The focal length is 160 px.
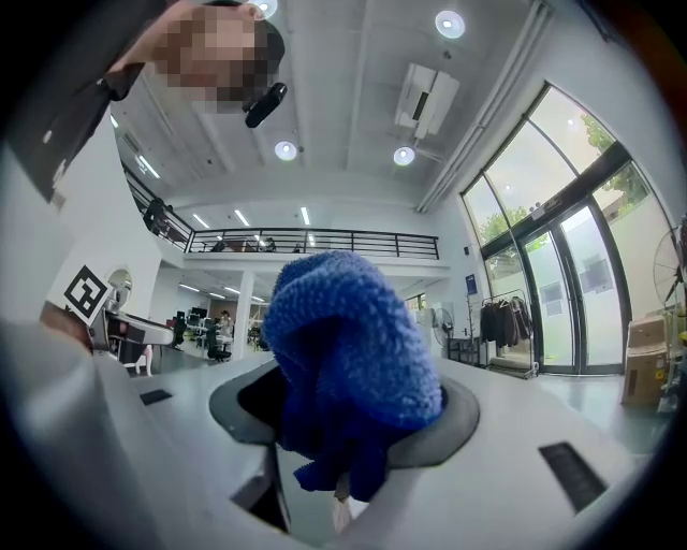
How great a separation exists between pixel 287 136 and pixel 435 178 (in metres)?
4.533

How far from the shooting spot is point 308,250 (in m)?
4.330

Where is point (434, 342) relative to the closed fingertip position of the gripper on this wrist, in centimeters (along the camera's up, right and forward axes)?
(-179.5, 237.9, 361.5)

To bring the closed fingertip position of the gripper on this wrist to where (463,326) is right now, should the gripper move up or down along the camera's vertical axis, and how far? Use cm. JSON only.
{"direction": "down", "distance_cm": 121.7}

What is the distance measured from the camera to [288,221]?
6.383m

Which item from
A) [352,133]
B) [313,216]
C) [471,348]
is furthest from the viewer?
[313,216]

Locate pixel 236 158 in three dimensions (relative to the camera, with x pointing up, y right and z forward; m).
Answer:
(3.837, -3.618, 4.262)

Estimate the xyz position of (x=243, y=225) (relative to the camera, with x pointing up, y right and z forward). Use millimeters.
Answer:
(2112, -4559, 6571)

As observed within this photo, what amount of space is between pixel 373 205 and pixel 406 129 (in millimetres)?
2361

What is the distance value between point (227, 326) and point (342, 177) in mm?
5624

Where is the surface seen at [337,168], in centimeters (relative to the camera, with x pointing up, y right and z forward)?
(340.5, -18.8, 482.7)

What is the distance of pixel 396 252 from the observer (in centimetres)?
426.2

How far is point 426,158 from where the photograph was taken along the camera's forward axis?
154.53 inches

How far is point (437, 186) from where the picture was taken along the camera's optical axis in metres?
3.703

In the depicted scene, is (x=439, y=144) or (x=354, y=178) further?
(x=354, y=178)

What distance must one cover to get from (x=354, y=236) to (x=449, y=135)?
378.0cm

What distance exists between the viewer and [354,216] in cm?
464.6

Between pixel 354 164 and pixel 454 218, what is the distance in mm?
3334

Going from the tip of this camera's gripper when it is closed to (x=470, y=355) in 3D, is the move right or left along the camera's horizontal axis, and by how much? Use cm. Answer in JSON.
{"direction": "right", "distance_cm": 264.0}

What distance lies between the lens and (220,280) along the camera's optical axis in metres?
5.188

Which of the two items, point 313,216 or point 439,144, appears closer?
point 439,144

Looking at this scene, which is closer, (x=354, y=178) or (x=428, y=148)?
(x=428, y=148)

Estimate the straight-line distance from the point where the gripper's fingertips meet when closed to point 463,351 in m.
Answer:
4.205

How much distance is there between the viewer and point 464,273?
10.929 ft

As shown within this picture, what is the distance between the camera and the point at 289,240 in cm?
433.9

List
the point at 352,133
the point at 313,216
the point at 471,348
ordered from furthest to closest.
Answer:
the point at 313,216 > the point at 352,133 > the point at 471,348

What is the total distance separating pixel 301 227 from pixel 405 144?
4922mm
